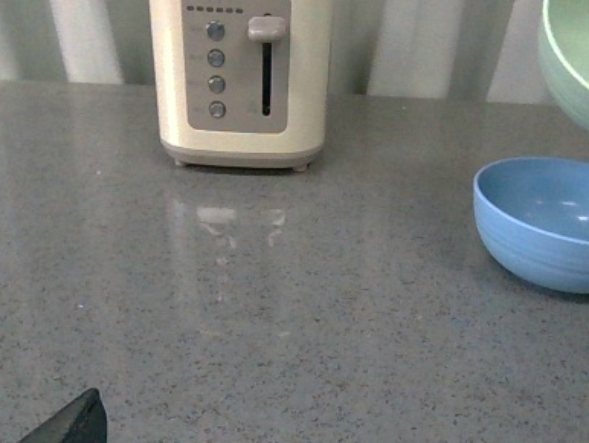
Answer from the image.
lens-to-point at (356, 92) distance ... 82.5 centimetres
viewer distance to the point at (377, 367) ... 32.7 centimetres
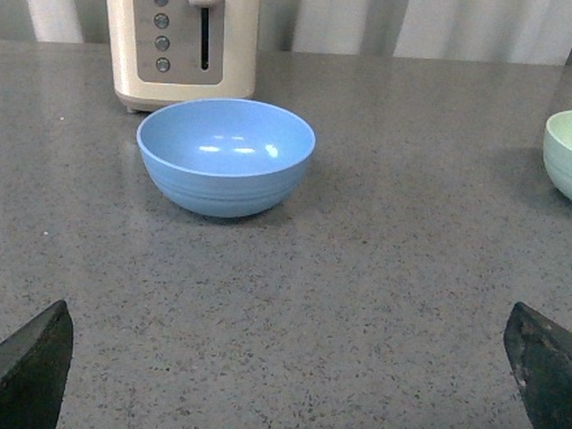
lens-to-point at (173, 417) distance ... 24.2 centimetres
viewer distance to the point at (44, 107) ... 55.6 centimetres
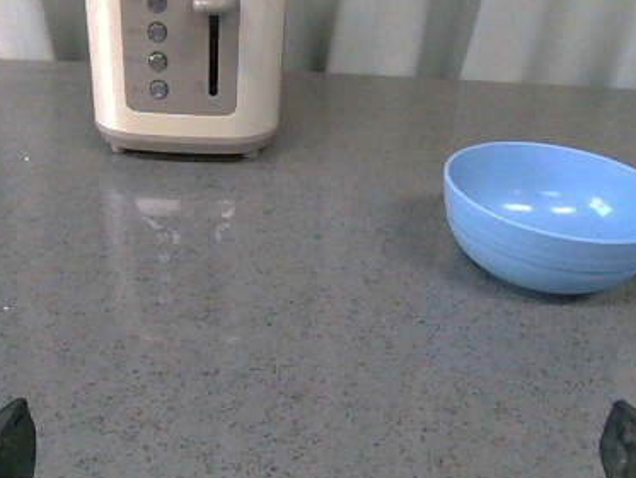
lens-to-point at (306, 436) distance ... 29.4 centimetres
viewer distance to the point at (493, 11) ... 78.2 centimetres
